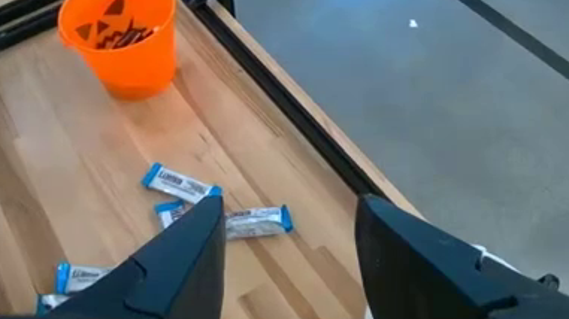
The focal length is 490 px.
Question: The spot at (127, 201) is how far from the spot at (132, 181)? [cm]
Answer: Around 2.8 centimeters.

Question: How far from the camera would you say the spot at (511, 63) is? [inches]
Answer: About 72.6 inches from the camera.

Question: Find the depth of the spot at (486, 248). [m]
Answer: I'd say 1.480 meters.

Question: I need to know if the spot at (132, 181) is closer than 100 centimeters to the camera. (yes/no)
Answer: yes

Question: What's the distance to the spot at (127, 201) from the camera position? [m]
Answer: Estimated at 0.577 meters.

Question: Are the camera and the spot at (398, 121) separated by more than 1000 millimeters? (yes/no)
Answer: yes

